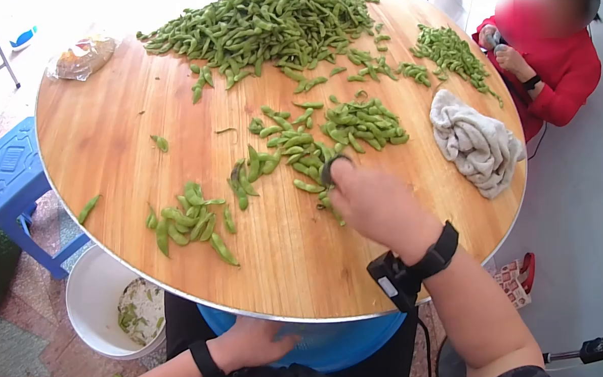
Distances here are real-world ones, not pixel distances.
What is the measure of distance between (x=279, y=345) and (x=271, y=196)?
0.201 metres

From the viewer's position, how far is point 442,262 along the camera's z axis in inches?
11.17

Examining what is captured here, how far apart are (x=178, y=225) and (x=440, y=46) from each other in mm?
729

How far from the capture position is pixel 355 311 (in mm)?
363

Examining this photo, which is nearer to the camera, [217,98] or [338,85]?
[217,98]

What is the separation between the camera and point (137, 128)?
1.383 ft

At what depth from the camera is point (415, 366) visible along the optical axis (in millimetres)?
1025

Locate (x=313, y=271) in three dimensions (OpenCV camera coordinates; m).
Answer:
(0.015, 0.104, 0.377)

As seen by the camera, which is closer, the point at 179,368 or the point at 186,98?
the point at 179,368

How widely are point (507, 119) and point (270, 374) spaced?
2.469ft

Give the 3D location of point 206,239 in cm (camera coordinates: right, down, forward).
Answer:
(-11.6, 6.2, 36.4)

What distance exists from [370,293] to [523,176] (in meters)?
0.466

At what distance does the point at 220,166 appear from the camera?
1.377 feet

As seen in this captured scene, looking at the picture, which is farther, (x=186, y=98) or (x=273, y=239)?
(x=186, y=98)

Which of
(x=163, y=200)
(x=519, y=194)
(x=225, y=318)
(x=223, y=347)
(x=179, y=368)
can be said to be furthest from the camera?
(x=519, y=194)

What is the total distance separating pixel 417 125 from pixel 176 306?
58.5 centimetres

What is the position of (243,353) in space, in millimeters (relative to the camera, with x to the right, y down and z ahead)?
(-70, 203, 338)

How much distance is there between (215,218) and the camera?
38.0cm

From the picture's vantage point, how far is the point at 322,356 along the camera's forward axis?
0.416m

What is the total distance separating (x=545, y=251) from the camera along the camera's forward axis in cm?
107.1

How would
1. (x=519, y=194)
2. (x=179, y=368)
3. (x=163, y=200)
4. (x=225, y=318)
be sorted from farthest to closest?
(x=519, y=194), (x=225, y=318), (x=163, y=200), (x=179, y=368)

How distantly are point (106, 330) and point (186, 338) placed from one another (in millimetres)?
493

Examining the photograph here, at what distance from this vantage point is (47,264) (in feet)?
2.809
